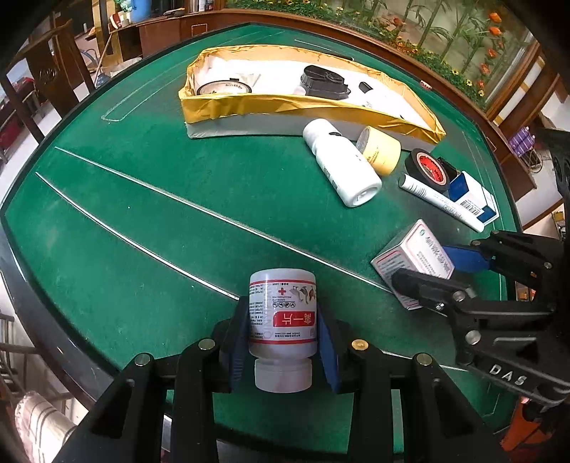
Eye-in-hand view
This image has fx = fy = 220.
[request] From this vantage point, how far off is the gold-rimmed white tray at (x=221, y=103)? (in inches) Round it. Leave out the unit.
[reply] 5
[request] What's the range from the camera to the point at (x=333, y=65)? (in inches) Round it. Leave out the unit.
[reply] 10
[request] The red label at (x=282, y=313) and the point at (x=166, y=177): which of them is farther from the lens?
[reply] point at (x=166, y=177)
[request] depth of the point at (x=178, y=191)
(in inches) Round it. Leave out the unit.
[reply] 6
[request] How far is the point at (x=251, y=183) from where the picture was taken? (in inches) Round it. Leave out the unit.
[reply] 6
